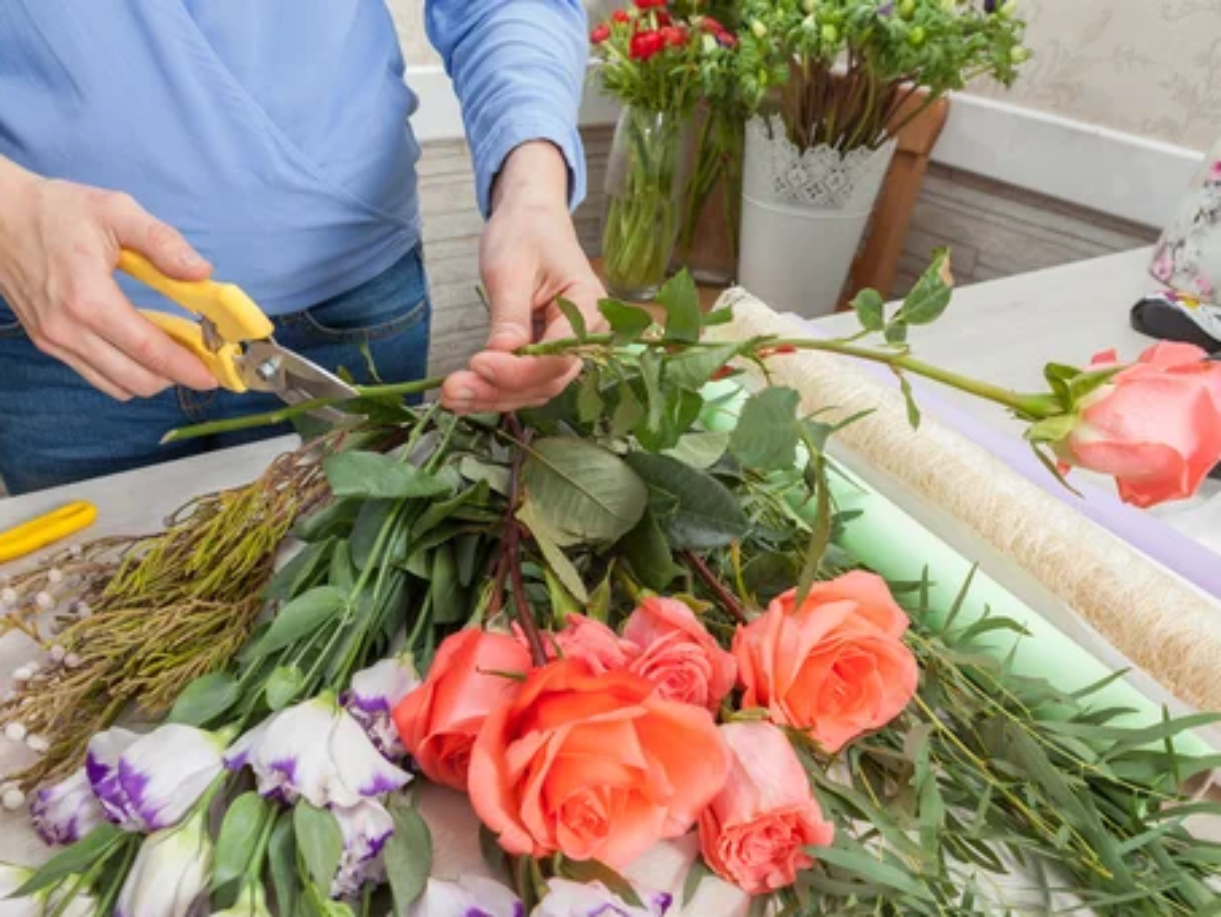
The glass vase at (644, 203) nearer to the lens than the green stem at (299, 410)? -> no
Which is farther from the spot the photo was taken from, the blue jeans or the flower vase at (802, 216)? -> the flower vase
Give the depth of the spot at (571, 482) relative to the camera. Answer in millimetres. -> around 544 mm
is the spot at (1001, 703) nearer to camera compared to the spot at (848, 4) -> yes
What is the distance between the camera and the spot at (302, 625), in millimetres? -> around 521 mm
